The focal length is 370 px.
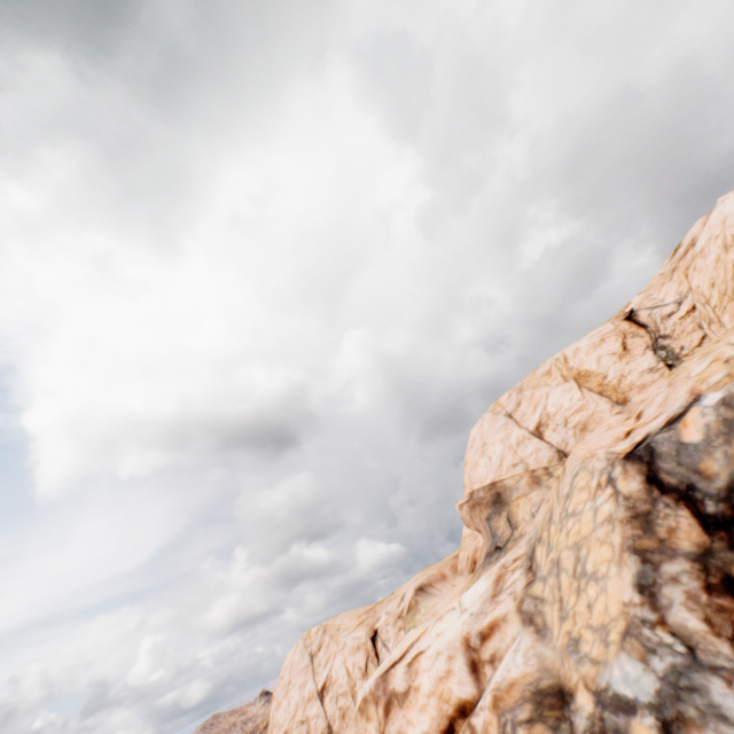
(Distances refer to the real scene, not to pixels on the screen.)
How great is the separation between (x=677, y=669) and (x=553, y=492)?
7.63 metres

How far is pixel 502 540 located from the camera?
97.2 feet

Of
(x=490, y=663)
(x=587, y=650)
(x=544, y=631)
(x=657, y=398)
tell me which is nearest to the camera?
(x=587, y=650)

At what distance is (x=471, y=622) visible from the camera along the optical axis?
14.7 metres

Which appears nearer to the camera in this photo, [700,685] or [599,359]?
[700,685]

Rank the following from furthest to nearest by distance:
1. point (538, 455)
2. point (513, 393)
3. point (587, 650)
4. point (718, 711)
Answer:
point (513, 393)
point (538, 455)
point (587, 650)
point (718, 711)

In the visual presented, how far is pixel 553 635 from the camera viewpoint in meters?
11.9

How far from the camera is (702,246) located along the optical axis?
59.3 feet

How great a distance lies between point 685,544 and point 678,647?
2615 mm

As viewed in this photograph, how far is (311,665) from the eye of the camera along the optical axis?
4534cm

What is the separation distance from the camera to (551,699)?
1067 centimetres

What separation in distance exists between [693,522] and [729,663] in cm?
333

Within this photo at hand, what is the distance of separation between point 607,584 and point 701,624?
2180mm

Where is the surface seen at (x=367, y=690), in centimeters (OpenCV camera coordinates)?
(2, 1403, 1589)

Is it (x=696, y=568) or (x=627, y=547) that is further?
(x=627, y=547)

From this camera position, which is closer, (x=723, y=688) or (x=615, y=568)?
(x=723, y=688)

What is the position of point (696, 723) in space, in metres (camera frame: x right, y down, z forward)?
(6.67, 7.20, 7.42)

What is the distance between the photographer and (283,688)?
46188 mm

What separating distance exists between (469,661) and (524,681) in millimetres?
2961

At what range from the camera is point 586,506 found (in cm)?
1252

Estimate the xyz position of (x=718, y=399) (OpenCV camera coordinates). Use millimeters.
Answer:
(10177, 946, 10625)

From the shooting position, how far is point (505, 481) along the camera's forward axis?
3444 cm

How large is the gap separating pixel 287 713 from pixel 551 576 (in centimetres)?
4863
